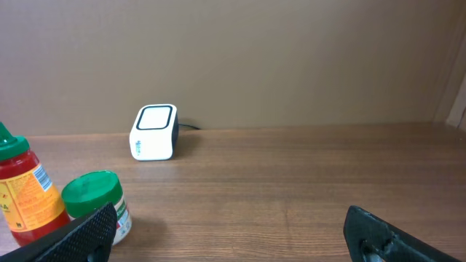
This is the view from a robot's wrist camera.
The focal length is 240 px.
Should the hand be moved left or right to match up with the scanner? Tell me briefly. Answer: Left, judging by the image.
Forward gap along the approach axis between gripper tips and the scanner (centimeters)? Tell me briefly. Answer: About 37.4 cm.
